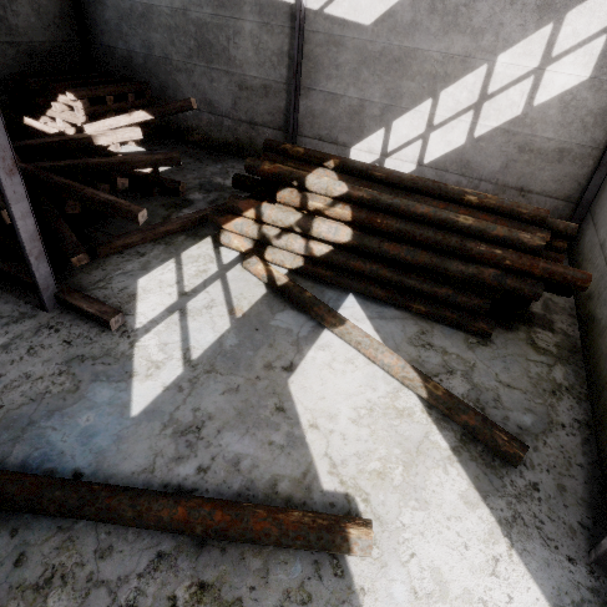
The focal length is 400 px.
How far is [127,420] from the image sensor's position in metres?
5.11

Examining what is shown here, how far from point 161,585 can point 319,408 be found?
7.97ft

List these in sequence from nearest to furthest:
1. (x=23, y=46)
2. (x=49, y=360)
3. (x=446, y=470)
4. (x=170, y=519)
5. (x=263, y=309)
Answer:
(x=170, y=519), (x=446, y=470), (x=49, y=360), (x=263, y=309), (x=23, y=46)

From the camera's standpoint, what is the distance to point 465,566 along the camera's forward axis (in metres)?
4.05

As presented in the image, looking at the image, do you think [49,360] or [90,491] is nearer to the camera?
[90,491]

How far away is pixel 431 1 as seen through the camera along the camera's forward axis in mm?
8288

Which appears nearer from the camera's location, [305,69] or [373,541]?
[373,541]

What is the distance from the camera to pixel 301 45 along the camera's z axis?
1002 centimetres

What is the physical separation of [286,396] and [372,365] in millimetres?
1424

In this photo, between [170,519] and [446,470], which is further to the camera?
[446,470]

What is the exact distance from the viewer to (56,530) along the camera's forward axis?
415 centimetres

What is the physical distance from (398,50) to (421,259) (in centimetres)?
592

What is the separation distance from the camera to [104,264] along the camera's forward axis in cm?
762

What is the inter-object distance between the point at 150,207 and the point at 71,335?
4407mm

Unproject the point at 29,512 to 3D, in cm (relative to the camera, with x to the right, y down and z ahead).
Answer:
(-256, 195, 413)

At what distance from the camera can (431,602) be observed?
3809 millimetres

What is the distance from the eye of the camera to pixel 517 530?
4.33 metres

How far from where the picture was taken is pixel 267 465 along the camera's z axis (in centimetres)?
476

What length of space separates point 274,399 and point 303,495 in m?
1.32

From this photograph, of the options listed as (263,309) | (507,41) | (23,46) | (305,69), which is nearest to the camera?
(263,309)

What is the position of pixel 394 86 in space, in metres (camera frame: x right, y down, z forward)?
(2.33, -5.50, 9.57)

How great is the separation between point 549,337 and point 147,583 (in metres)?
6.81

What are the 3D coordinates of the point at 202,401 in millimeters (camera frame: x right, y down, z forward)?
(-1279, 1252, 5389)
